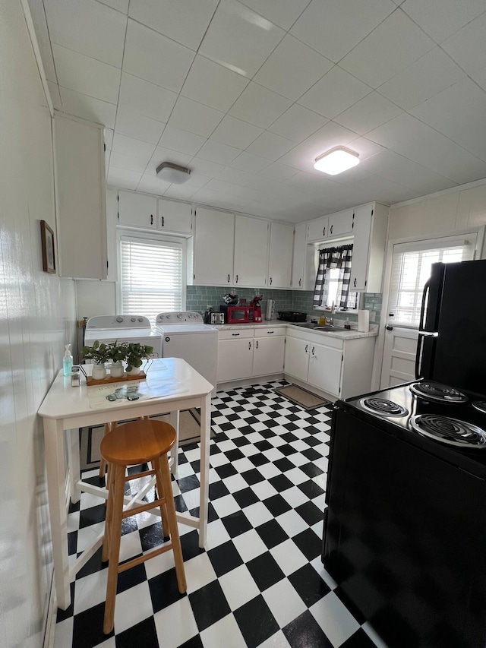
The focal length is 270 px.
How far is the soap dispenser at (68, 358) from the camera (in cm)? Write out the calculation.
Opposite edges: (68, 344), (68, 376)
Real size ~ 17.6 cm
Apparent size = 376 - 344 = 32 px
Distance from the camera = focal length * real size / apparent size = 270 * 17.6 / 32 = 148.5 cm
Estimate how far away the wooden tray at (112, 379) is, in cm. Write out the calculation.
Opposite edges: (86, 381), (146, 375)
Real size ~ 33.9 cm
Apparent size = sqrt((146 - 86)**2 + (381 - 375)**2) = 60 px
Distance from the camera = focal length * real size / apparent size = 270 * 33.9 / 60 = 152.6 cm
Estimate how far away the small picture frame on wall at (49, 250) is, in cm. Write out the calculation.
Opposite edges: (45, 221), (48, 273)
Real size ~ 25.6 cm
Apparent size = sqrt((48 - 45)**2 + (273 - 221)**2) = 52 px
Distance from the camera = focal length * real size / apparent size = 270 * 25.6 / 52 = 132.9 cm
